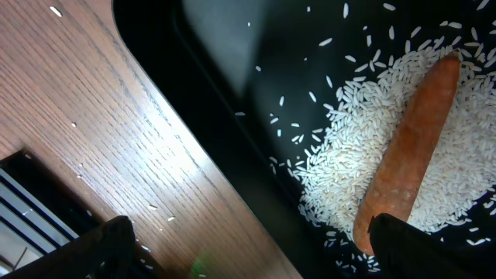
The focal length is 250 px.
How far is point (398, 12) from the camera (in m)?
0.125
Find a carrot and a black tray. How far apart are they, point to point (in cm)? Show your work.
Carrot: pixel (395, 184), depth: about 14.3 cm
Black tray: pixel (197, 47), depth: about 14.5 cm
Gap across the image: about 13.8 cm
Depth gap = 14.5 - 14.3 = 0.2 cm
Distance = sqrt(gap across the image^2 + depth gap^2) = sqrt(13.8^2 + 0.2^2) = 13.8 cm
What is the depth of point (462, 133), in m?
0.146
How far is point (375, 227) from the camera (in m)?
0.091
